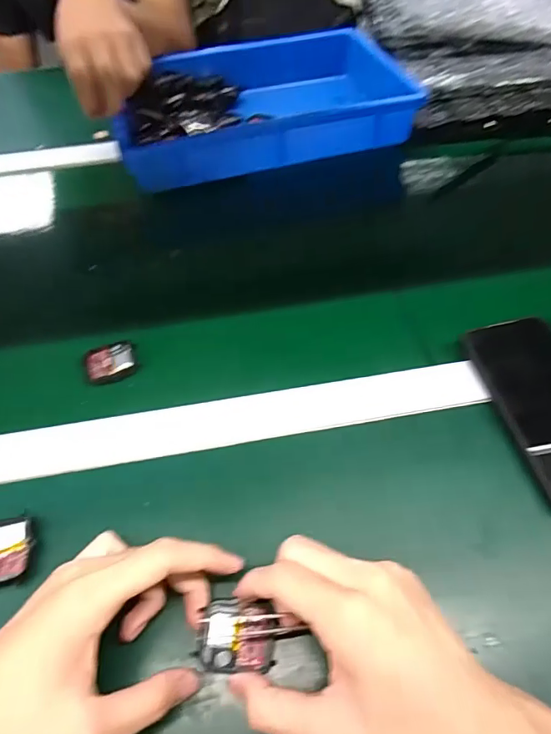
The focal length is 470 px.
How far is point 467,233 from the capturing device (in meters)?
0.800

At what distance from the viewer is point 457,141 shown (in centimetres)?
62.9

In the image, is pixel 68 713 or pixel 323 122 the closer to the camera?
pixel 68 713

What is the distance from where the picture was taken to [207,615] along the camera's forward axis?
283 millimetres

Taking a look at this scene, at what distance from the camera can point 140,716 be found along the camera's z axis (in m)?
0.238

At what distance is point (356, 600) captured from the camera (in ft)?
0.767

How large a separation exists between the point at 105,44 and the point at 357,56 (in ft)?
1.229

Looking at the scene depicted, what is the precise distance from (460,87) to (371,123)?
0.159 metres

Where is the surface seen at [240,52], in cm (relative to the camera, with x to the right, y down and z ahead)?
(-5.0, -45.5, 67.7)

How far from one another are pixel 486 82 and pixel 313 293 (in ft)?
1.175

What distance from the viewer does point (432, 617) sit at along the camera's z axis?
0.808ft

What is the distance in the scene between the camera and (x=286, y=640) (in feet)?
0.954

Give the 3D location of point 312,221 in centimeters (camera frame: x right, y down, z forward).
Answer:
(5.2, -20.3, 65.3)

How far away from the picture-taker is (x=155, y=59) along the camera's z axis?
2.070 feet

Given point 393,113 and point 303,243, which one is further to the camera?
point 303,243

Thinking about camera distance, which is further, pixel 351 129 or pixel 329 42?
pixel 329 42

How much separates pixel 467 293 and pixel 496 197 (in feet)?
1.277

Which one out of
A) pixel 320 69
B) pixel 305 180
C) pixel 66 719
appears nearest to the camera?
pixel 66 719

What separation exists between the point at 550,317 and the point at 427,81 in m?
0.416

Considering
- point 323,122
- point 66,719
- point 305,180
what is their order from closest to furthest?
point 66,719, point 323,122, point 305,180

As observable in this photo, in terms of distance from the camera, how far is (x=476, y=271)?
2.700 ft

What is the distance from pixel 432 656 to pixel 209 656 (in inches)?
4.98

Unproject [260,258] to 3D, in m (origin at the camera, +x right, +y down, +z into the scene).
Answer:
(-0.021, -0.159, 0.682)
